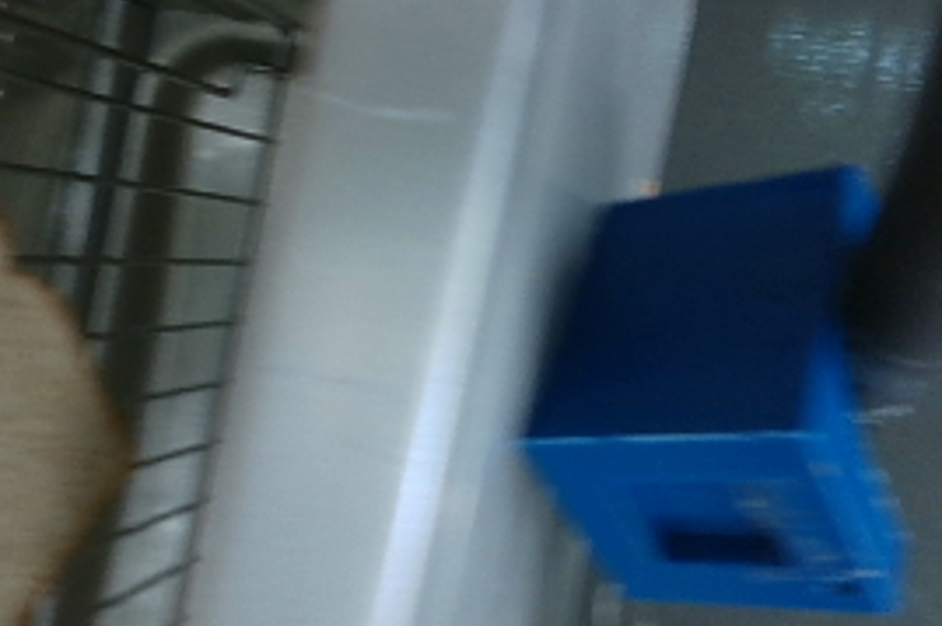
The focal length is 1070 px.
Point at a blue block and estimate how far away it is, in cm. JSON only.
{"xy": [695, 435], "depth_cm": 13.4}
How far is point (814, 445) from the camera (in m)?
0.127
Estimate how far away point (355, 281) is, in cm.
11.6
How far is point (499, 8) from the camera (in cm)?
11.6
